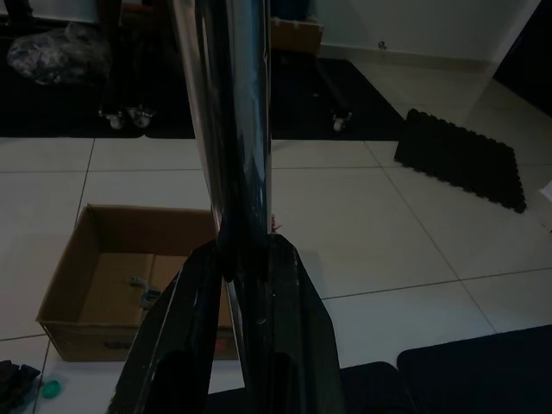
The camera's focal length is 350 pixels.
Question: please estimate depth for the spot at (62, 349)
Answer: 721 millimetres

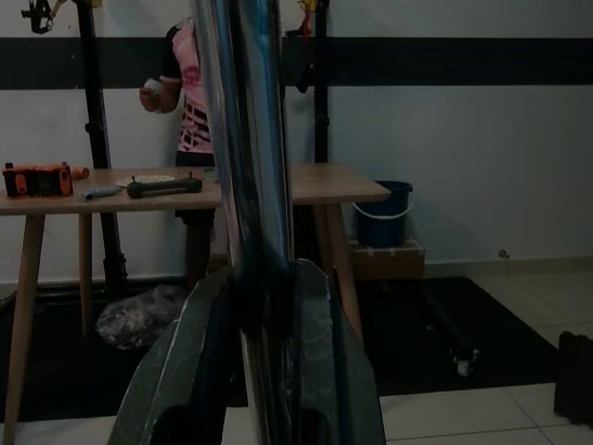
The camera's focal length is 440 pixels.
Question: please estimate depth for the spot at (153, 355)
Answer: 76 millimetres

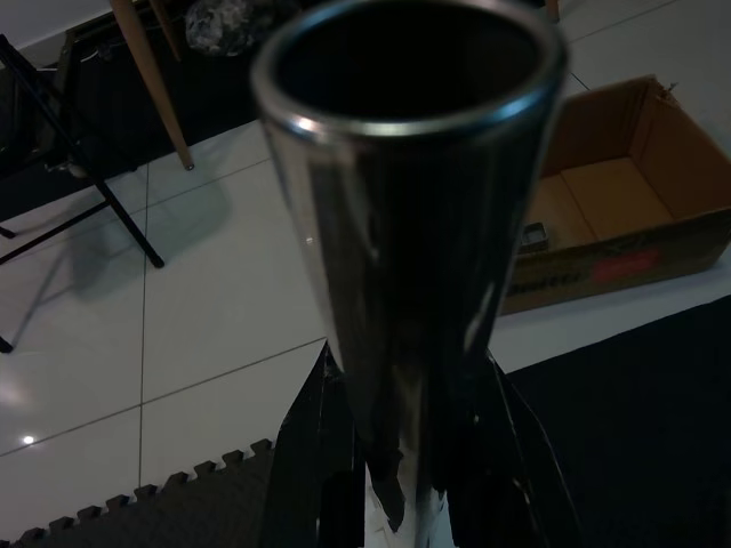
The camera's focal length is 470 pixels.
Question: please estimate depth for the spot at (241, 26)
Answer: 1504 millimetres

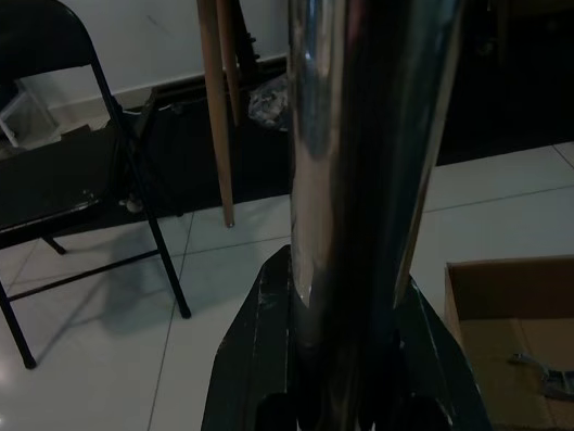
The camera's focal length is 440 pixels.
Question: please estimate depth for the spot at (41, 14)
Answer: 992 millimetres

